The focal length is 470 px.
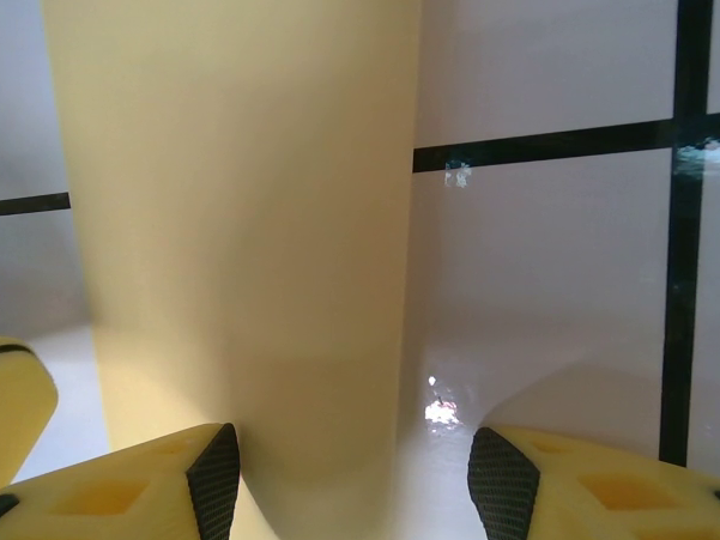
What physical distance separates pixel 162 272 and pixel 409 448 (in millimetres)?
66

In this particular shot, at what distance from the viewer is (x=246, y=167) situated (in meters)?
0.090

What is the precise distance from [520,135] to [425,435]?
5.9 cm

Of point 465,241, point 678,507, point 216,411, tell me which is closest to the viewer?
point 678,507

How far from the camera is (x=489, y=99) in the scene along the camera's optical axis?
73 millimetres

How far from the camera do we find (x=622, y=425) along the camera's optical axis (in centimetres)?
8.0

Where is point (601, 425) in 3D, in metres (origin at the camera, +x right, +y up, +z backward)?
(0.041, -0.027, -0.081)

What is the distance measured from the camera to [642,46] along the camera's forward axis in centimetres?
6.5

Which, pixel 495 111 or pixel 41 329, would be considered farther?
pixel 41 329

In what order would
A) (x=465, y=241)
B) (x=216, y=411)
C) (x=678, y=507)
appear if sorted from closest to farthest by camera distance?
(x=678, y=507)
(x=465, y=241)
(x=216, y=411)

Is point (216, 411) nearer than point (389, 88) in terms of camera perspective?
No

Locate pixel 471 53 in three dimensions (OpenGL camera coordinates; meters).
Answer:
(0.017, 0.033, -0.072)

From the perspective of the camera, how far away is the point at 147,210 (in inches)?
4.01

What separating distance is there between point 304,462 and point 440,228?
0.061 metres

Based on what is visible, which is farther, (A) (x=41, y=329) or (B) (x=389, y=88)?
(A) (x=41, y=329)

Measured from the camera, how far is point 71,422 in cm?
13.6

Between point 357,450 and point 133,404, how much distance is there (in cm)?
6.4

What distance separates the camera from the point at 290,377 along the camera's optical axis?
3.89 inches

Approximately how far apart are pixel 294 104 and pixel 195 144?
24mm

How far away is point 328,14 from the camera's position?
0.251 ft

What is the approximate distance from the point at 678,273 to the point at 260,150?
0.235ft

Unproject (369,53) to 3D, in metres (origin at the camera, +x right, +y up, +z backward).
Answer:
(0.002, 0.035, -0.076)

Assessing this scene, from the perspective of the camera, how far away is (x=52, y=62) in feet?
0.333
